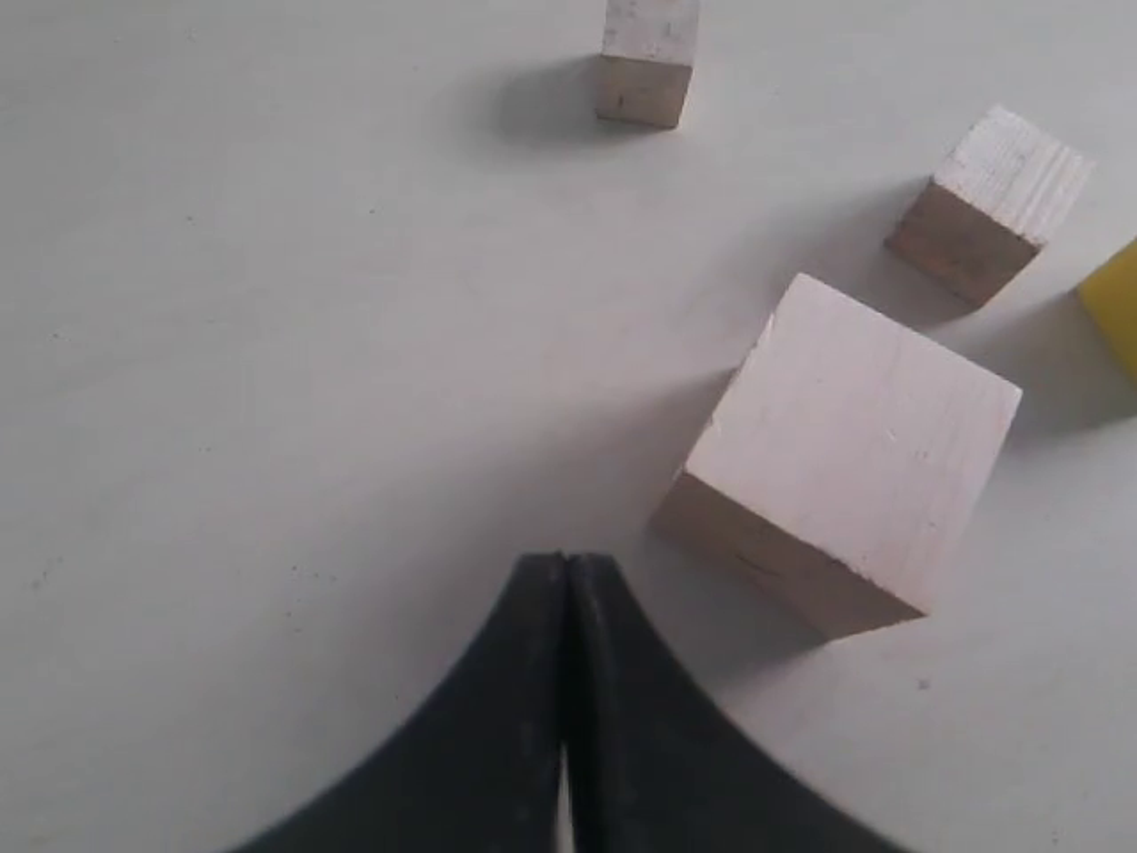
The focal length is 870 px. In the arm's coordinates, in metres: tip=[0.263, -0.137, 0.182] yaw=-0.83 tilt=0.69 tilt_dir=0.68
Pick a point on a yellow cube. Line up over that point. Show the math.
Yellow cube: at (1116, 304)
Spot straight below the gripper: (539, 659)
Offset right in the picture ≈ 0.230 m
Offset up in the picture ≈ 0.139 m
Picture right, in the arm's axes = (cos(yaw), sin(yaw)) = (cos(-0.83), sin(-0.83)) = (0.675, -0.738)
Picture up, in the arm's axes = (-sin(yaw), cos(yaw)) = (0.738, 0.675)
Move = offset right × picture right + offset up × picture up = 0.230 × (0.675, -0.738) + 0.139 × (0.738, 0.675) = (0.258, -0.076) m
Target = tip + move = (0.263, -0.137) + (0.258, -0.076) = (0.521, -0.213) m
Length of the move = √(0.258² + (-0.076)²) = 0.269 m
Lined up to begin with (within 0.02 m)? 0.269 ≥ 0.02, so no
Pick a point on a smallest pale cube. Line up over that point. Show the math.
Smallest pale cube: at (647, 57)
Spot straight below the gripper: (539, 659)
Offset right in the picture ≈ 0.040 m
Offset up in the picture ≈ 0.238 m
Picture right, in the arm's axes = (cos(yaw), sin(yaw)) = (cos(-0.83), sin(-0.83)) = (0.675, -0.738)
Picture up, in the arm's axes = (-sin(yaw), cos(yaw)) = (0.738, 0.675)
Move = offset right × picture right + offset up × picture up = 0.040 × (0.675, -0.738) + 0.238 × (0.738, 0.675) = (0.203, 0.131) m
Target = tip + move = (0.263, -0.137) + (0.203, 0.131) = (0.466, -0.006) m
Length of the move = √(0.203² + 0.131²) = 0.242 m
Lined up to begin with (within 0.02 m)? 0.242 ≥ 0.02, so no
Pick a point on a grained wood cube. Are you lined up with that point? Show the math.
Grained wood cube: at (986, 201)
Spot straight below the gripper: (539, 659)
Offset right in the picture ≈ 0.165 m
Offset up in the picture ≈ 0.166 m
Picture right, in the arm's axes = (cos(yaw), sin(yaw)) = (cos(-0.83), sin(-0.83)) = (0.675, -0.738)
Picture up, in the arm's axes = (-sin(yaw), cos(yaw)) = (0.738, 0.675)
Move = offset right × picture right + offset up × picture up = 0.165 × (0.675, -0.738) + 0.166 × (0.738, 0.675) = (0.234, -0.010) m
Target = tip + move = (0.263, -0.137) + (0.234, -0.010) = (0.497, -0.147) m
Length of the move = √(0.234² + (-0.010)²) = 0.234 m
Lined up (within 0.02 m)? 0.234 ≥ 0.02, so no
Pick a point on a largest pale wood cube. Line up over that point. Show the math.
Largest pale wood cube: at (839, 452)
Spot straight below the gripper: (539, 659)
Offset right in the picture ≈ 0.085 m
Offset up in the picture ≈ 0.056 m
Picture right, in the arm's axes = (cos(yaw), sin(yaw)) = (cos(-0.83), sin(-0.83)) = (0.675, -0.738)
Picture up, in the arm's axes = (-sin(yaw), cos(yaw)) = (0.738, 0.675)
Move = offset right × picture right + offset up × picture up = 0.085 × (0.675, -0.738) + 0.056 × (0.738, 0.675) = (0.099, -0.025) m
Target = tip + move = (0.263, -0.137) + (0.099, -0.025) = (0.362, -0.162) m
Length of the move = √(0.099² + (-0.025)²) = 0.102 m
Lined up to begin with (within 0.02 m)? 0.102 ≥ 0.02, so no
